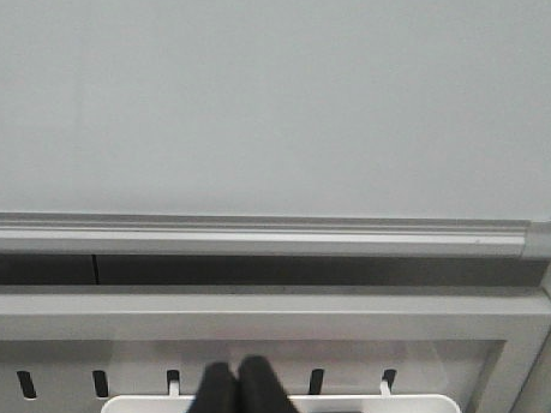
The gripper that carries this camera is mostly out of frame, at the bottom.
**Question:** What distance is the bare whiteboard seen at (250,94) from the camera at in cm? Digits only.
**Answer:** 22.1

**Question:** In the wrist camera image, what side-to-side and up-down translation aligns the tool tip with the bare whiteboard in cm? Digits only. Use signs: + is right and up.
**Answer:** 0.5, 4.6

